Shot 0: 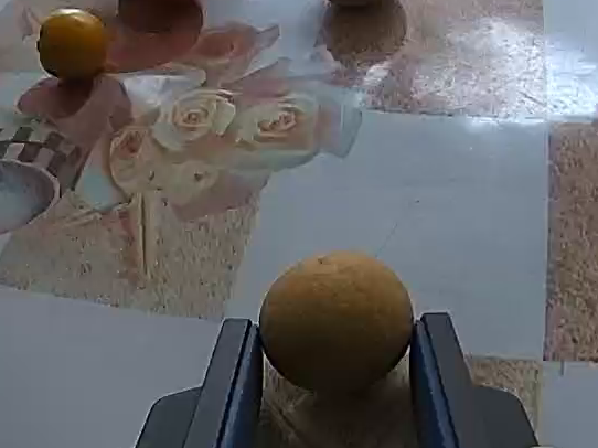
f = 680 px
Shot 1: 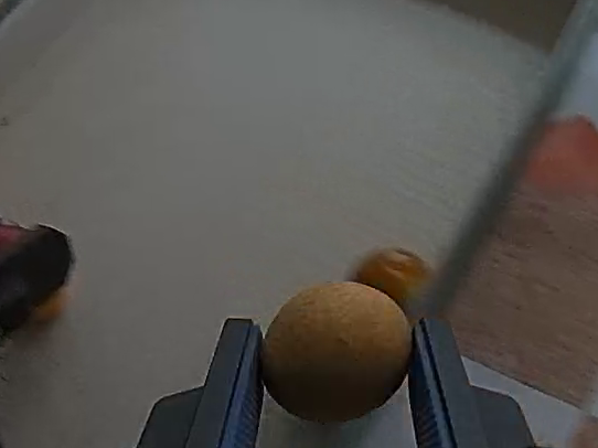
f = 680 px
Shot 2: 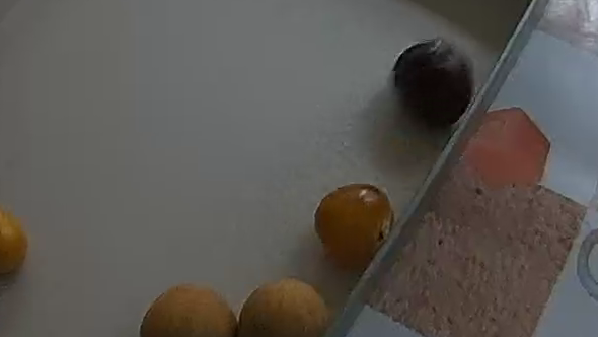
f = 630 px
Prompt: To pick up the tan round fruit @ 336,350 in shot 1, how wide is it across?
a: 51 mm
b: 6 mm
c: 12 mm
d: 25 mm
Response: d

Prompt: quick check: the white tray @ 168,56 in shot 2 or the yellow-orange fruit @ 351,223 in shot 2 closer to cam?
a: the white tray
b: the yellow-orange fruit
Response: b

